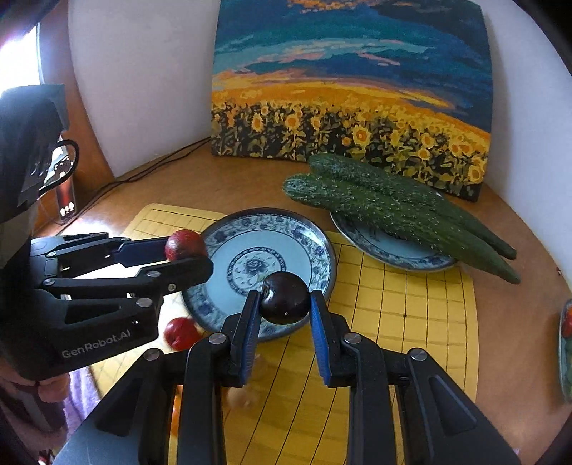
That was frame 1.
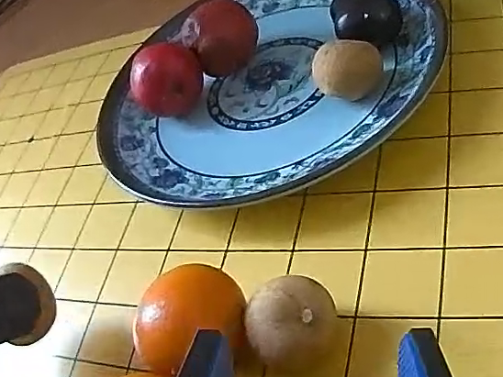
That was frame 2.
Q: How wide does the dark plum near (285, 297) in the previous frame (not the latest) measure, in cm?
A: 2.6
